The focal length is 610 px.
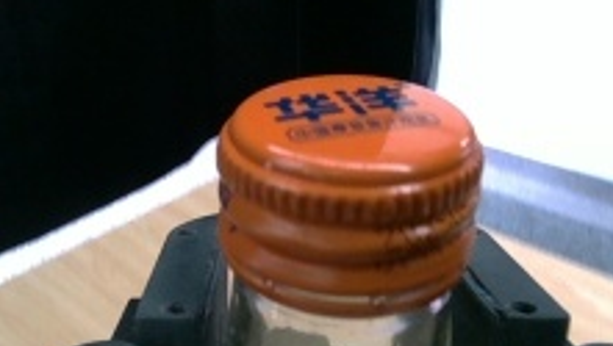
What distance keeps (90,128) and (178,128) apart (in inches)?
9.95

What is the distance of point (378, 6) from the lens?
1.507m

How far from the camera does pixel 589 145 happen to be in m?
1.810

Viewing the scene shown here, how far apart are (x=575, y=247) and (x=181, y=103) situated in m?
1.102

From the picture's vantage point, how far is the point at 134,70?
1408mm

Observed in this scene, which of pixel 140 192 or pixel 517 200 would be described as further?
pixel 517 200

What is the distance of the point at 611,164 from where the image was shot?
5.848ft

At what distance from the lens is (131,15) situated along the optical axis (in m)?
1.365

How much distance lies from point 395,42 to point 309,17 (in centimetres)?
26.7

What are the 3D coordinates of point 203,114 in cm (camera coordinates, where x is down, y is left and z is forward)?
(-15.1, 27.3, 160.0)

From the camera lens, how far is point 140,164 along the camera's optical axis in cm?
150.0

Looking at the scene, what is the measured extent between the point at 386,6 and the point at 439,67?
634 mm

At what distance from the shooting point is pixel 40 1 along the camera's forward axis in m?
1.199

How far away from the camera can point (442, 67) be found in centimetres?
206.9

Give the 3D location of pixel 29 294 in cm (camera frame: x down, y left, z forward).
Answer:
(9.9, 22.6, 47.1)

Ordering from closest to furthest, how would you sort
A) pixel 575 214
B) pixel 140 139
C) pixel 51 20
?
pixel 51 20
pixel 140 139
pixel 575 214

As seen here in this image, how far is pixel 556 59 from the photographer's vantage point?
5.882ft

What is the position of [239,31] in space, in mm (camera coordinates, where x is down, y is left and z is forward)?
(-363, 175, 1594)

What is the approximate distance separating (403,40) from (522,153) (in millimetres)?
703

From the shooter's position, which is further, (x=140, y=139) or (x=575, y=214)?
(x=575, y=214)

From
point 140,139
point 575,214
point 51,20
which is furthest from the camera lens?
point 575,214

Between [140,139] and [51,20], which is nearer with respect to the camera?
[51,20]

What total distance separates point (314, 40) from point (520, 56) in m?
0.640
